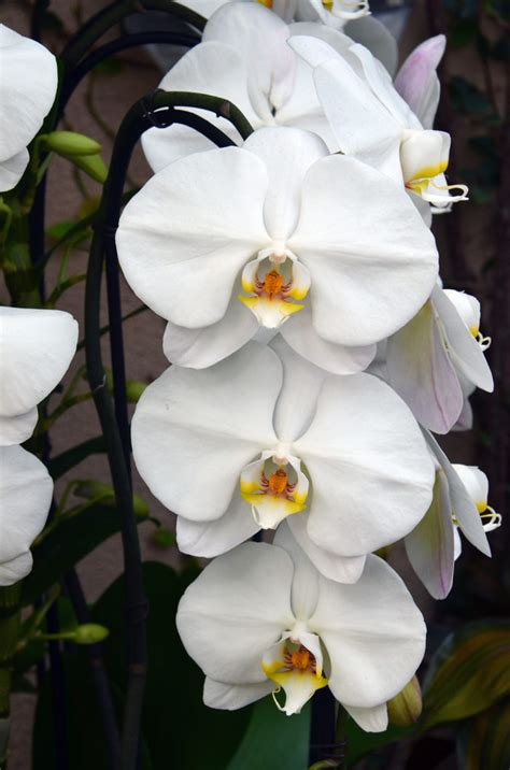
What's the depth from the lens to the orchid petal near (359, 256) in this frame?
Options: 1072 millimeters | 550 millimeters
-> 550 millimeters
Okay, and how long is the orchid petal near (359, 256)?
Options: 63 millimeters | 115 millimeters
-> 63 millimeters
